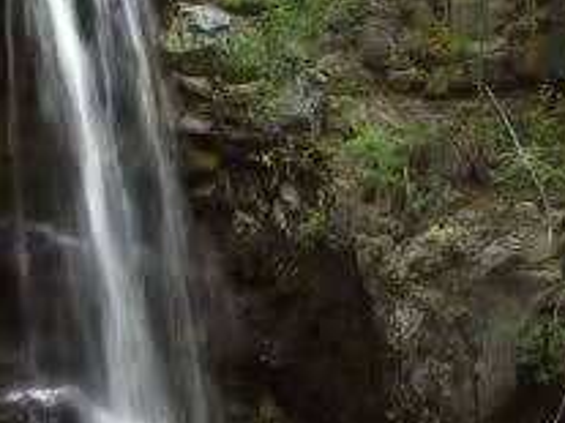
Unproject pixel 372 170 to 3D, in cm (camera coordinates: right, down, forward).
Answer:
(68, -31, 936)

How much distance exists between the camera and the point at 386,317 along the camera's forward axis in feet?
31.2

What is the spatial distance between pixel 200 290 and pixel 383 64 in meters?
2.37

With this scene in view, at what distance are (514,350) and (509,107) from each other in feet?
6.66

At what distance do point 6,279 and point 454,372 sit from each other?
11.5 feet

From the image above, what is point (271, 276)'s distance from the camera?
1009cm

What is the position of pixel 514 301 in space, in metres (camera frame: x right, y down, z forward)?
(1.75, 0.68, 9.28)

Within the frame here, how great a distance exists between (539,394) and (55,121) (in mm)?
4220

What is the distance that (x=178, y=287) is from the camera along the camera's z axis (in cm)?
1008

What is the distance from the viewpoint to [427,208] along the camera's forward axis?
9.59 metres

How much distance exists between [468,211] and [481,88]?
1.03 meters

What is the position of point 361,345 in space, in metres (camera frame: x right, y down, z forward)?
(0.62, 1.04, 9.68)

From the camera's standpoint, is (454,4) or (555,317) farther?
(454,4)

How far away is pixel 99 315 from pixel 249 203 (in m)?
1.51

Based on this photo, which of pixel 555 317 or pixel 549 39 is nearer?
pixel 555 317

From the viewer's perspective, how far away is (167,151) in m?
10.3

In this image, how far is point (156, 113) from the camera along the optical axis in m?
10.3

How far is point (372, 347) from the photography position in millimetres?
9594

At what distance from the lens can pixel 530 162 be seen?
8.79 metres

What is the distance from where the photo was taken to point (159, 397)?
9763mm
